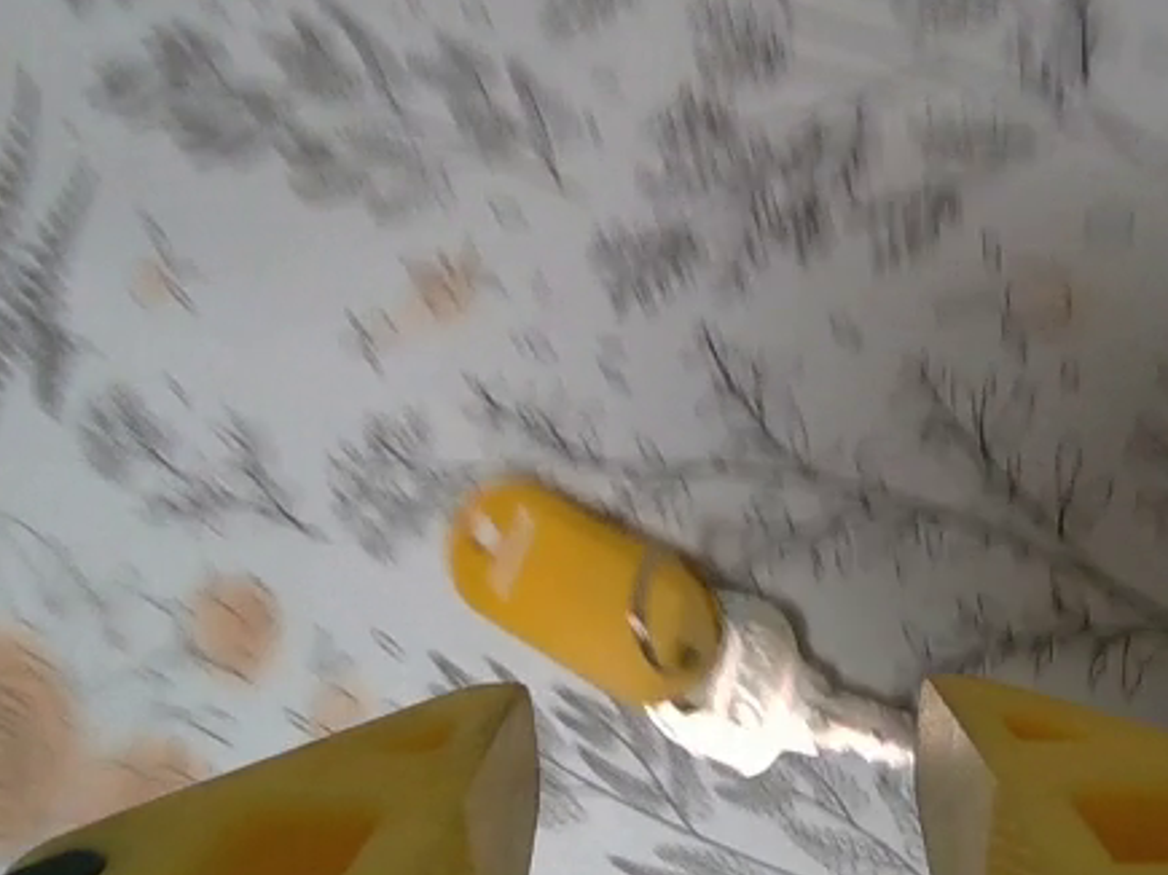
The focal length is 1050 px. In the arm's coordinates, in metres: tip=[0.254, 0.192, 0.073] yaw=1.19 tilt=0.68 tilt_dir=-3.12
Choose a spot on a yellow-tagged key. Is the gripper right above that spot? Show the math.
Yellow-tagged key: pixel (608, 599)
Spot straight below the gripper: (851, 648)
Offset right in the picture: about -0.035 m
Offset up in the picture: about 0.007 m
Picture right, in the arm's axes = (cos(yaw), sin(yaw)) = (cos(1.19), sin(1.19)) = (0.372, 0.928)
Picture up, in the arm's axes = (-sin(yaw), cos(yaw)) = (-0.928, 0.372)
Move = offset right * picture right + offset up * picture up = -0.035 * (0.372, 0.928) + 0.007 * (-0.928, 0.372) = (-0.020, -0.030) m
Target = tip + move = (0.254, 0.192) + (-0.020, -0.030) = (0.234, 0.162) m
Length of the move = sqrt((-0.020)^2 + (-0.030)^2) = 0.036 m
Lined up (within 0.02 m)? 0.036 >= 0.02, so no
